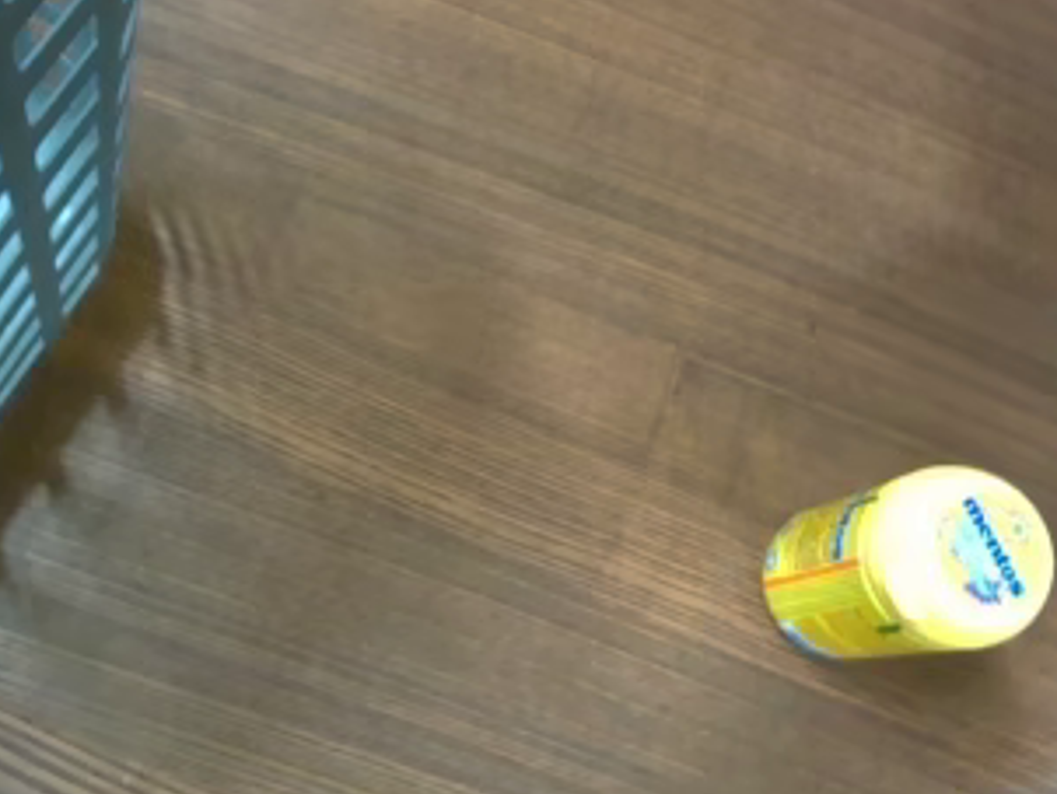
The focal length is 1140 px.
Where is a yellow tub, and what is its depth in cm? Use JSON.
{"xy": [908, 568], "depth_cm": 34.3}
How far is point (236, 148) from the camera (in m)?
0.444
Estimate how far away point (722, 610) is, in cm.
42.7
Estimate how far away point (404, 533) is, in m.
0.418
